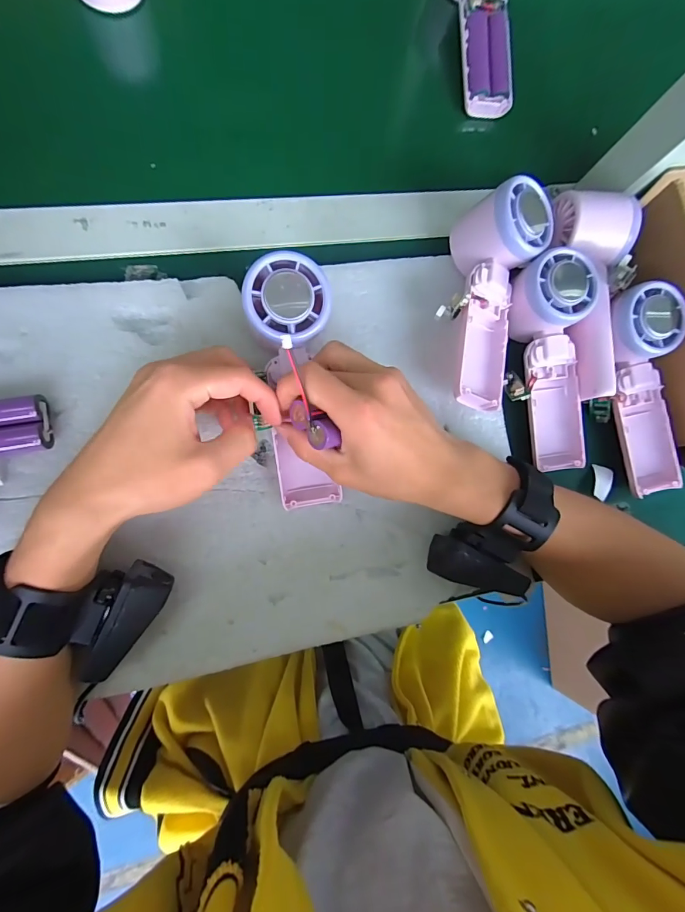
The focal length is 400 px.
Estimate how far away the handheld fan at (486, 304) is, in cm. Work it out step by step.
Edges: (527, 175), (458, 401)
Real size ≈ 17.8 cm
Size in the image = sqrt((527 - 458)^2 + (401 - 175)^2) = 236 px
Distance = focal length * real size / size in the image = 400 * 17.8 / 236 = 30.2 cm
